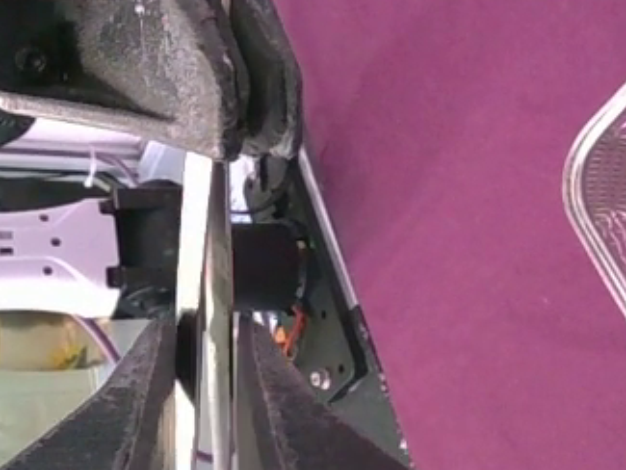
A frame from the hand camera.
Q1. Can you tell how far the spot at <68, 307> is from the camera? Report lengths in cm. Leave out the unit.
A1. 49.7

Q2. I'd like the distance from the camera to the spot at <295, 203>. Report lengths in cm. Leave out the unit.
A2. 59.8

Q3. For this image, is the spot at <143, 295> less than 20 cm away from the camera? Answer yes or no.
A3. no

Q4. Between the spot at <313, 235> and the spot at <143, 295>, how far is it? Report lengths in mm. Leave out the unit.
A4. 136

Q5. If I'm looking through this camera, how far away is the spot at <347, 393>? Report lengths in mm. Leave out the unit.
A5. 555

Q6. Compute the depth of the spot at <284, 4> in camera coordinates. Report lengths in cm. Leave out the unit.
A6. 63.4

